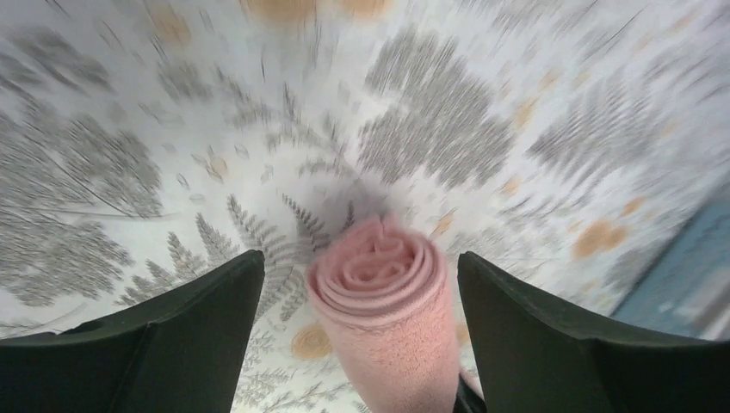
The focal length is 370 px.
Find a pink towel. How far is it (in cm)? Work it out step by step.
Position in the image: (376, 277)
Edges: (324, 327), (451, 309)
Size in the image = √((451 - 324)² + (327 - 309)²) = 128 px
True size ≈ 6.9 cm
Distance = focal length · true size / size in the image = 370 · 6.9 / 128 = 19.9 cm
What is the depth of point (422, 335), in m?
0.191
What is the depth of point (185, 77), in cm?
16.6
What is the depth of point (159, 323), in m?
0.077
